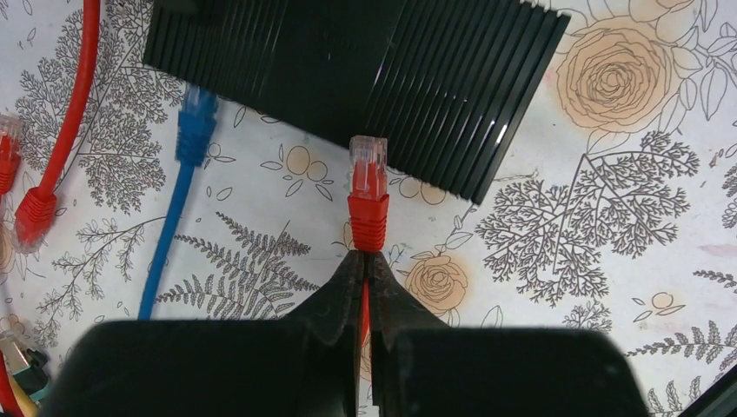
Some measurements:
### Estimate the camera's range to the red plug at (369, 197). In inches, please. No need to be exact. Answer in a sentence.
In this image, the depth of the red plug at (369, 197) is roughly 5in.

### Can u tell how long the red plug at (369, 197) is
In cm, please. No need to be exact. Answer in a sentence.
In real life, the red plug at (369, 197) is about 4cm long.

